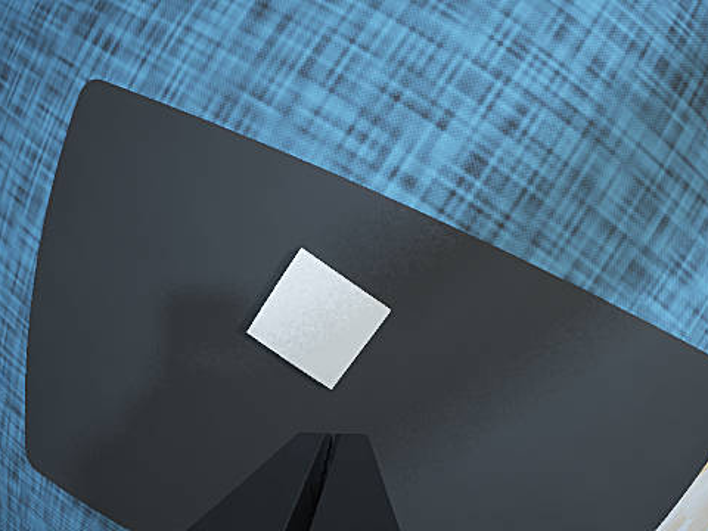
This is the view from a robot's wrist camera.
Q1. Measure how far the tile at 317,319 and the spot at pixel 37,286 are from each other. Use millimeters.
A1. Estimated: 180 millimeters.

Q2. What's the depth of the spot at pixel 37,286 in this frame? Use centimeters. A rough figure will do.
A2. It's roughly 23 centimeters from the lens.

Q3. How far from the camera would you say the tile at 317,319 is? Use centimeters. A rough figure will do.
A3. The tile at 317,319 sits about 21 centimeters away.

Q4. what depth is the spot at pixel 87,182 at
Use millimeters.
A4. Roughly 212 millimeters from the viewpoint.

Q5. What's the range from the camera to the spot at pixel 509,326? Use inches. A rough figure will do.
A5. About 8 inches from the camera.

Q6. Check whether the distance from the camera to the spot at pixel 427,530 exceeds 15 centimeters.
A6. yep

